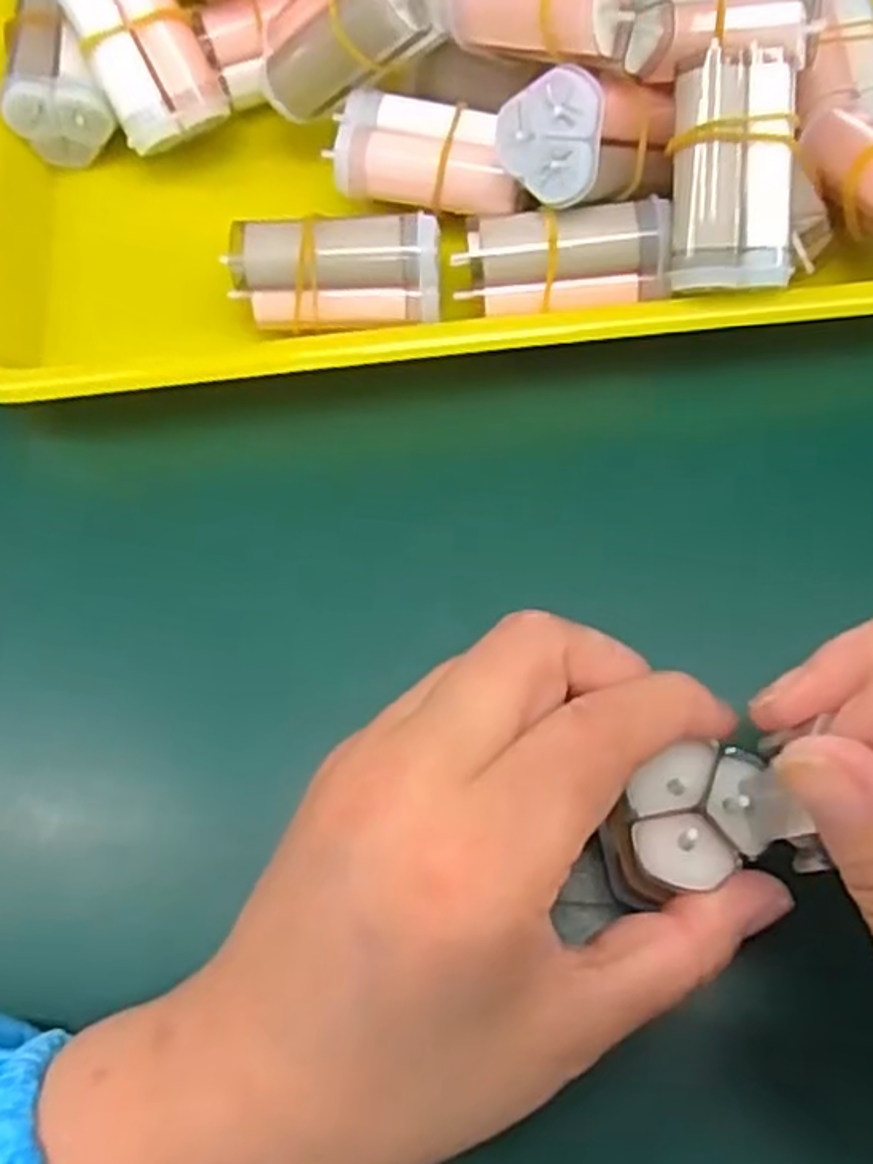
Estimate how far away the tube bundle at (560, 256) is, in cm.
31.3
